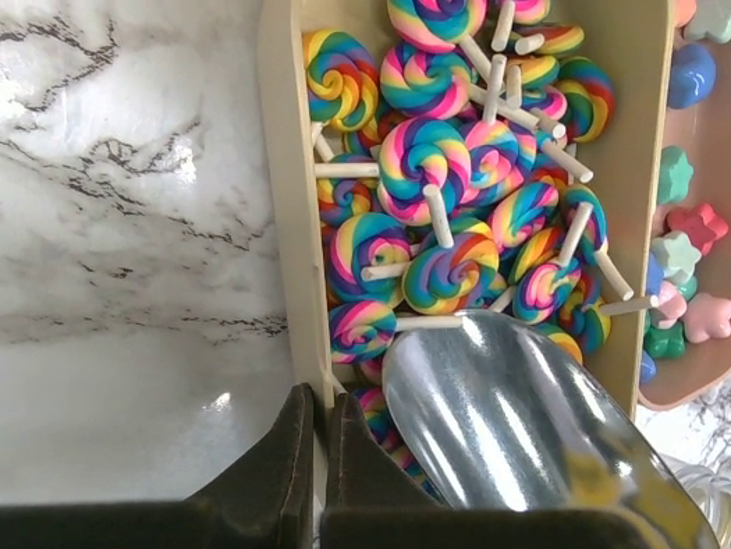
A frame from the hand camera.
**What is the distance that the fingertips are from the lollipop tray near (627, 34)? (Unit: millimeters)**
around 133mm

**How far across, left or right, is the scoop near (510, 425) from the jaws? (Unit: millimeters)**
right by 48mm

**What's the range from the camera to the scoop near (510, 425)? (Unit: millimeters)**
around 147mm

